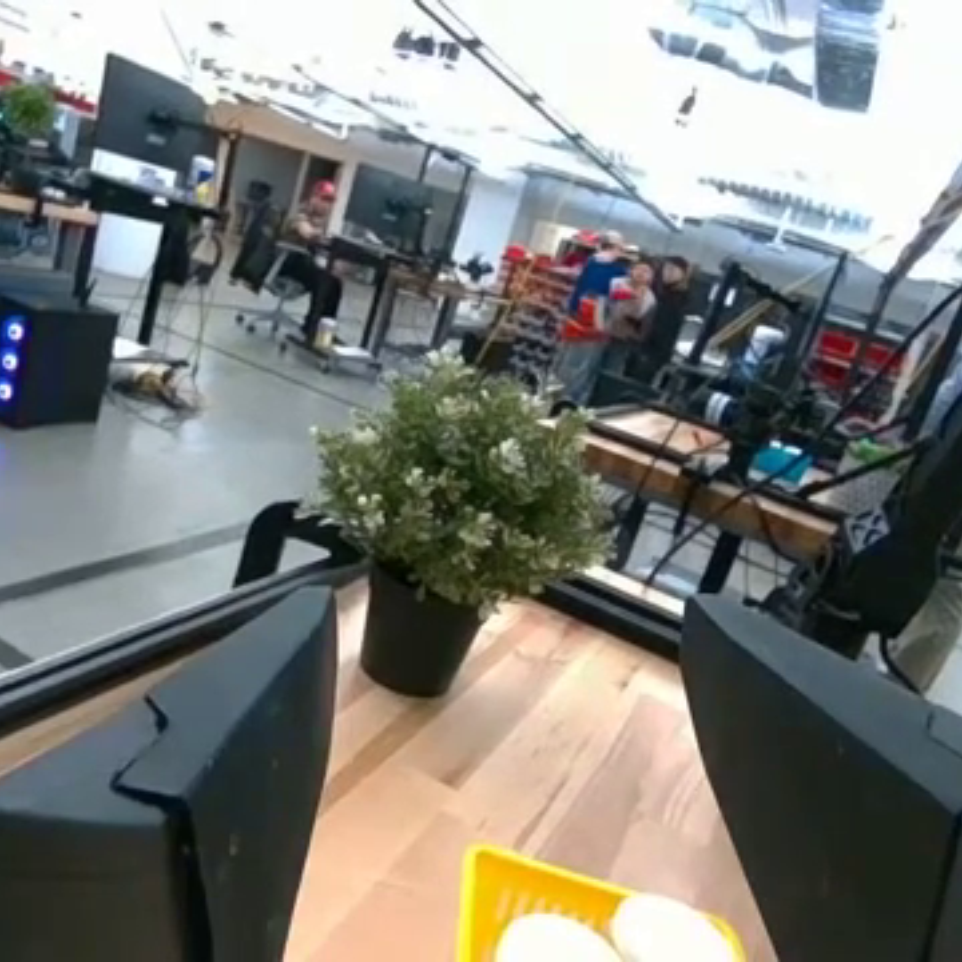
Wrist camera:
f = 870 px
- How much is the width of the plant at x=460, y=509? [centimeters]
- 17.3 cm
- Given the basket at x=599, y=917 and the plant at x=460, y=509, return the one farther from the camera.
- the plant
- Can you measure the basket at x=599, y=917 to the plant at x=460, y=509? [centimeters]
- 23.1 cm
